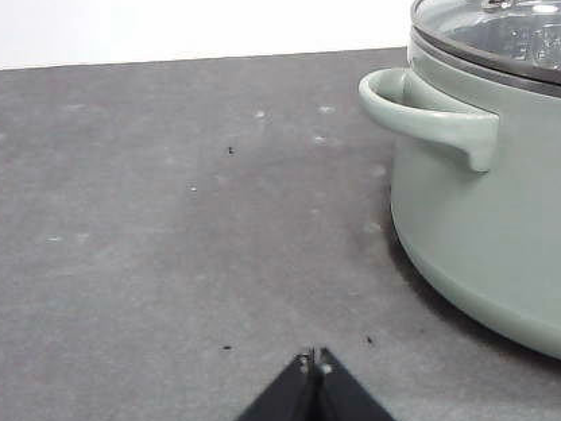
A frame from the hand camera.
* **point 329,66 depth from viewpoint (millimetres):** 705
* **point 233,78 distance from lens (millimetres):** 679
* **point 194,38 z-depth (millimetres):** 745
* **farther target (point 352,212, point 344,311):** point 352,212
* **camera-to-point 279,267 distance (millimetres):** 364
